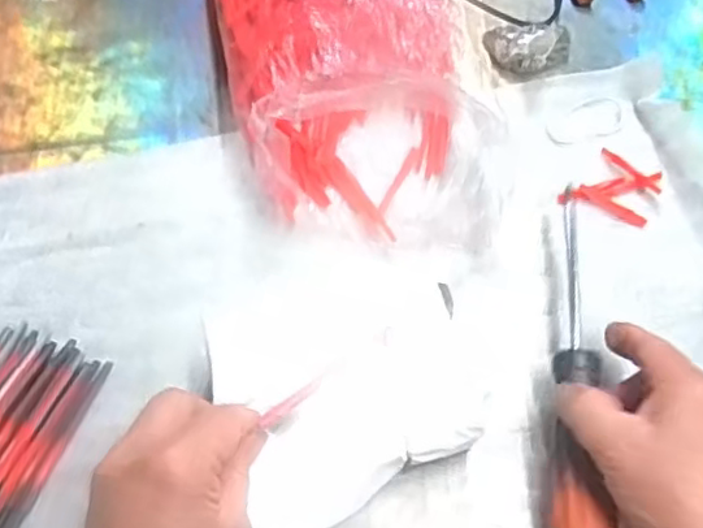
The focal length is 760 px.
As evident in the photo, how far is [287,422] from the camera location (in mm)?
361

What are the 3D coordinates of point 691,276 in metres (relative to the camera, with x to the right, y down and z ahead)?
(0.197, 0.007, 0.446)

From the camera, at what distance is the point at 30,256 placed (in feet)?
1.43

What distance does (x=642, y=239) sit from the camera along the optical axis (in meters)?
0.46

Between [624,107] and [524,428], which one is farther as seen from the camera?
[624,107]

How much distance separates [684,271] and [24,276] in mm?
382

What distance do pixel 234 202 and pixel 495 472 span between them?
0.697ft

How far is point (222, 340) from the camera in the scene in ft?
1.35

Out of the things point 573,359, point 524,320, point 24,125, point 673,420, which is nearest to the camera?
point 673,420

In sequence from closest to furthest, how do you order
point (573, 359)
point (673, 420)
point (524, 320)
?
point (673, 420), point (573, 359), point (524, 320)

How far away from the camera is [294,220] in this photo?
44.7 centimetres

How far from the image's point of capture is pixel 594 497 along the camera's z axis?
35.1cm

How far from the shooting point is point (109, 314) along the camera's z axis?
42.3cm

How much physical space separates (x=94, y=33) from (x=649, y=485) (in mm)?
439

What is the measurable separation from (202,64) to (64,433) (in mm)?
257

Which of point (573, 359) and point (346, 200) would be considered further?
point (346, 200)

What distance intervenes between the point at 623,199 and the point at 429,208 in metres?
0.12

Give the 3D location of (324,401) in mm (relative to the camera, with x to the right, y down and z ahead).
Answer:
(-14, 68, 382)

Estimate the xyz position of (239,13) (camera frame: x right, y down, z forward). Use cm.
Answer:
(-7.2, -16.1, 47.9)

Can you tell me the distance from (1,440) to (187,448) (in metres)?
0.14

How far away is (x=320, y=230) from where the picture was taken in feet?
1.47

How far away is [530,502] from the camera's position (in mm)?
384

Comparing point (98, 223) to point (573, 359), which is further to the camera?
point (98, 223)
